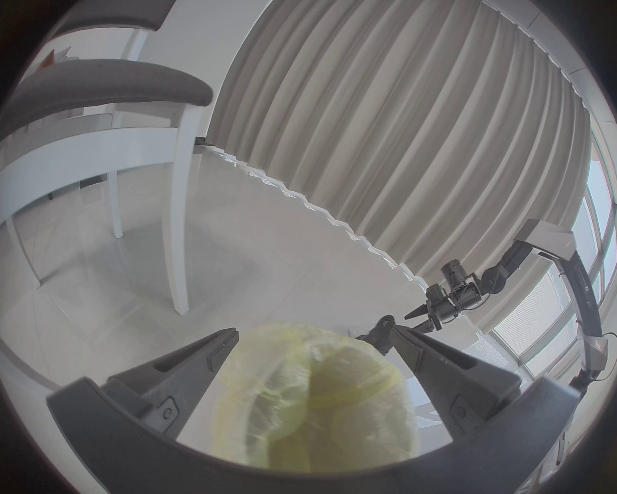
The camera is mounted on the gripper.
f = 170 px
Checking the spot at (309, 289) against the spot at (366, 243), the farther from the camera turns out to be the spot at (366, 243).
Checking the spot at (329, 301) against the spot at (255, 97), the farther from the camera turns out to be the spot at (255, 97).
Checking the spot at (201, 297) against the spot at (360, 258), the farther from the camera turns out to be the spot at (360, 258).
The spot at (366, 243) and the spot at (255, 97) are 163.8 centimetres apart.
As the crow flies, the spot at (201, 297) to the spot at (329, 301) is 43.2 centimetres.
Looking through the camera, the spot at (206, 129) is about 141.4 centimetres away.
